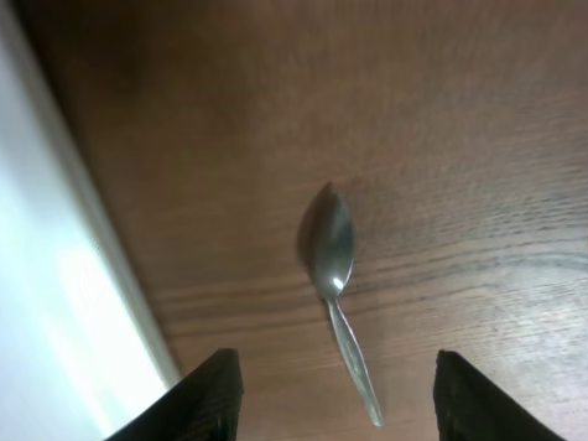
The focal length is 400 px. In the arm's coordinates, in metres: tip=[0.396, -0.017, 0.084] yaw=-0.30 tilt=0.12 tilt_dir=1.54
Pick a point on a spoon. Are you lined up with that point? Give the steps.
Spoon: pixel (327, 249)
Going straight down, the gripper lands at: (340, 234)
Gap right in the image: about -0.006 m
Gap up in the image: about -0.008 m
Image right, in the arm's axes = (cos(yaw), sin(yaw)) = (cos(-0.30), sin(-0.30)) = (0.955, -0.296)
Image up, in the arm's axes = (-sin(yaw), cos(yaw)) = (0.296, 0.955)
Move = gap right * image right + gap up * image up = -0.006 * (0.955, -0.296) + (-0.008) * (0.296, 0.955) = (-0.008, -0.006) m
New position = tip + move = (0.396, -0.017) + (-0.008, -0.006) = (0.388, -0.023) m
Distance to move = sqrt((-0.008)^2 + (-0.006)^2) = 0.010 m
Lined up (within 0.02 m)? 0.010 < 0.02, so yes
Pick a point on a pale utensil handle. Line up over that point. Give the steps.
Pale utensil handle: pixel (345, 340)
Going straight down, the gripper lands at: (340, 234)
Gap right in the image: about 0.003 m
Gap up in the image: about -0.057 m
Image right, in the arm's axes = (cos(yaw), sin(yaw)) = (cos(-0.30), sin(-0.30)) = (0.955, -0.296)
Image up, in the arm's axes = (-sin(yaw), cos(yaw)) = (0.296, 0.955)
Move = gap right * image right + gap up * image up = 0.003 * (0.955, -0.296) + (-0.057) * (0.296, 0.955) = (-0.014, -0.055) m
New position = tip + move = (0.396, -0.017) + (-0.014, -0.055) = (0.382, -0.072) m
Distance to move = sqrt((-0.014)^2 + (-0.055)^2) = 0.057 m
Already lined up (within 0.02 m)? 0.057 >= 0.02, so no
